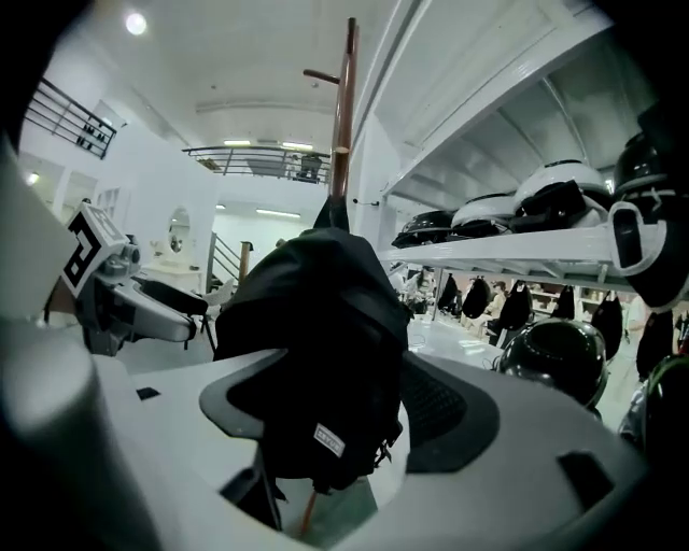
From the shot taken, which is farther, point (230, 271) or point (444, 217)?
point (230, 271)

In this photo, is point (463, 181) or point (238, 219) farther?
point (238, 219)

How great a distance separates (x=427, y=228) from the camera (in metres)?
0.669

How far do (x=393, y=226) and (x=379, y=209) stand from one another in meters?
0.151

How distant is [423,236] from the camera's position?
0.685 m

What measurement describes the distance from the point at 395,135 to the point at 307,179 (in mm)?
2962

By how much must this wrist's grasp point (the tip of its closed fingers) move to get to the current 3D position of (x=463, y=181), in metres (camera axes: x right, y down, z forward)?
(0.616, -0.526, 0.559)

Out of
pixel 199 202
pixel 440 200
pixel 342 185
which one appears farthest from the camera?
pixel 199 202

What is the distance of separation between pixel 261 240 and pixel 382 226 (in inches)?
137.38

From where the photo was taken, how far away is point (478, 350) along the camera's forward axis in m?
0.636

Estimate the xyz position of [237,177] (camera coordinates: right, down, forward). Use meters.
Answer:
(-2.499, -2.221, 3.041)

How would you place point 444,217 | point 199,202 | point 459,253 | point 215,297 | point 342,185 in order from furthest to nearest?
point 199,202, point 215,297, point 444,217, point 459,253, point 342,185

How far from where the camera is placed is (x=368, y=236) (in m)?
1.033

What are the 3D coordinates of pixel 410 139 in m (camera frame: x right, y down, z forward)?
(0.745, -1.523, 1.473)

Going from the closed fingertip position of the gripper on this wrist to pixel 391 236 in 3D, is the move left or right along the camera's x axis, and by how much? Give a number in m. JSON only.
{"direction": "right", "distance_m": 0.313}

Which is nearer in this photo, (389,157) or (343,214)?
(343,214)

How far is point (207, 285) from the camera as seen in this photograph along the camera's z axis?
188.1cm

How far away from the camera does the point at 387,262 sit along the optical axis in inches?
40.11

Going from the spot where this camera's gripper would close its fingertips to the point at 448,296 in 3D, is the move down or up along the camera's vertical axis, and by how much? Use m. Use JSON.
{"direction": "down", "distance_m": 0.119}

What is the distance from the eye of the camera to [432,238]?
67.2 cm

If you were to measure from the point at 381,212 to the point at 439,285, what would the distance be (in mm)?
689

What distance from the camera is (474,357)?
1.842 feet

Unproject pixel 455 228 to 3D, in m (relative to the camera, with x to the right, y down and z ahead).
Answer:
(0.377, -0.151, 0.483)

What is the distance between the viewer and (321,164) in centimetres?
344.1

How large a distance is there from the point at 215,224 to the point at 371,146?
13.255 ft

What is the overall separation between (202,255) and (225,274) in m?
1.758

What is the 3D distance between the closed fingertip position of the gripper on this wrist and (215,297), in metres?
1.891
